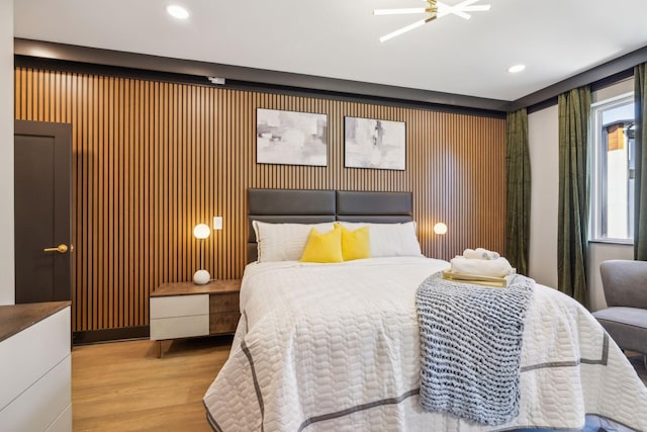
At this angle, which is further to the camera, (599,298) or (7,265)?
(599,298)

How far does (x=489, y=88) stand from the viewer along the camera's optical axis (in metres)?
3.68

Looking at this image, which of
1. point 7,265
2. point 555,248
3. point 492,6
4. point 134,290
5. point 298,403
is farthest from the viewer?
point 555,248

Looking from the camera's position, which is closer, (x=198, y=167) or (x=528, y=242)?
(x=198, y=167)

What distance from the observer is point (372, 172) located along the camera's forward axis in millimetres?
3688

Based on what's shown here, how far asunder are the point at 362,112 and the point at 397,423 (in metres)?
3.18

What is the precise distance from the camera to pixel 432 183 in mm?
3900

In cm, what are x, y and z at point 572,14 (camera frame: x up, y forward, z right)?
(152, 229, 188)

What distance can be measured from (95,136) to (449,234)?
13.4 ft

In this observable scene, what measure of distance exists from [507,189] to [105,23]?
477cm

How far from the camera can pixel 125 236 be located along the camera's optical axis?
9.75 ft

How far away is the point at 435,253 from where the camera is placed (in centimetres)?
390

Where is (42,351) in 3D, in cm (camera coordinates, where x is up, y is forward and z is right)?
(-58, 131, -121)

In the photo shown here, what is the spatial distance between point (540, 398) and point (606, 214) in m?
2.83

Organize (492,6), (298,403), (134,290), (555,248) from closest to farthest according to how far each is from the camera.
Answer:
1. (298,403)
2. (492,6)
3. (134,290)
4. (555,248)

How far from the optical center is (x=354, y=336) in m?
1.31

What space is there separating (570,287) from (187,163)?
4.35 metres

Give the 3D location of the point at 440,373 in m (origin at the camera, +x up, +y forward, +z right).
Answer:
(-0.69, 1.32, 0.51)

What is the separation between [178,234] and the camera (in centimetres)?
310

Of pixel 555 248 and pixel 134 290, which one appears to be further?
pixel 555 248

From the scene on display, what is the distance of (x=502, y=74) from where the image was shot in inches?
130

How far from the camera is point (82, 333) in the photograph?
2842 mm

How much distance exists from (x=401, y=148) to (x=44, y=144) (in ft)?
11.6
